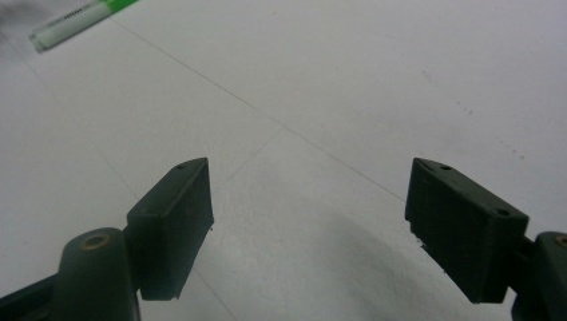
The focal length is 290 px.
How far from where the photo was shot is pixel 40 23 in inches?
12.95

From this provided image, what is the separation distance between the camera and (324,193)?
0.513 ft

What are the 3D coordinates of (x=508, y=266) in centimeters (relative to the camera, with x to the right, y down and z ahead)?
(5.4, 2.5, 6.9)

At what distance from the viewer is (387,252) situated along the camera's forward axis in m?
0.135

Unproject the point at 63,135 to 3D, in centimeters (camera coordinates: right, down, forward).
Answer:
(-16.5, -1.8, 21.7)

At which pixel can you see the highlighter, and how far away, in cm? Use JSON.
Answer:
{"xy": [72, 20], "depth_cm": 30.4}

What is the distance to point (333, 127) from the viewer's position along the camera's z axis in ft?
0.587

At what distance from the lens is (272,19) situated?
0.255 m

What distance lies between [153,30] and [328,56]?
7.04 inches

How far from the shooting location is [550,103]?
0.533 ft

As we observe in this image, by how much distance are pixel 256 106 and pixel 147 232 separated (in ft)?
0.474

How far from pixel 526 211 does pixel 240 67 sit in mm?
198

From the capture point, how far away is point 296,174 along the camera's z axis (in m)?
0.165

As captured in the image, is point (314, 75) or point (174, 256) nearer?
point (174, 256)

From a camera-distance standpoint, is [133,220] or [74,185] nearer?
[133,220]

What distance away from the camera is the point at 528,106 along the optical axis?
164 mm

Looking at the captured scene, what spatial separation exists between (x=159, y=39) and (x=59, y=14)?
0.170 metres
